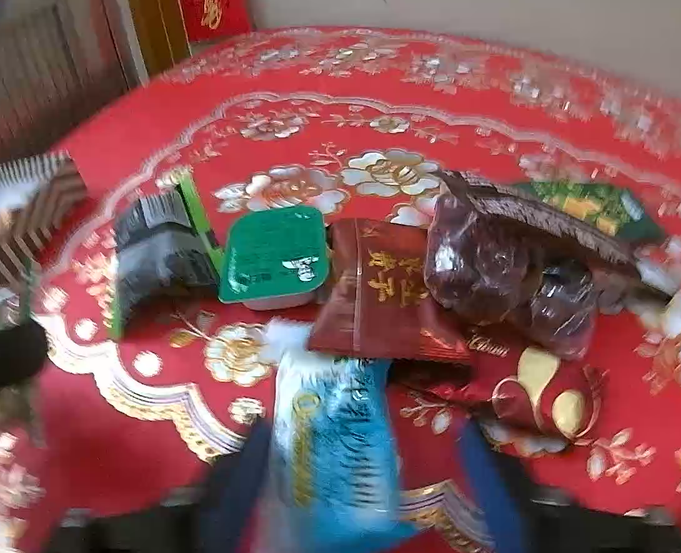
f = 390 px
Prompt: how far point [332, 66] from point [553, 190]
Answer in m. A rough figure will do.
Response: 0.28 m

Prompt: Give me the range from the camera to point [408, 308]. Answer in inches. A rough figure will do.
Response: 5 in

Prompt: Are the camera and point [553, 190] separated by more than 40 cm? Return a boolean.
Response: false

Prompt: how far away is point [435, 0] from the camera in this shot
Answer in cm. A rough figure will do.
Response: 44 cm

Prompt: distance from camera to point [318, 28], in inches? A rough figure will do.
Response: 20 in

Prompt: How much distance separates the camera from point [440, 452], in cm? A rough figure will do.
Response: 11 cm

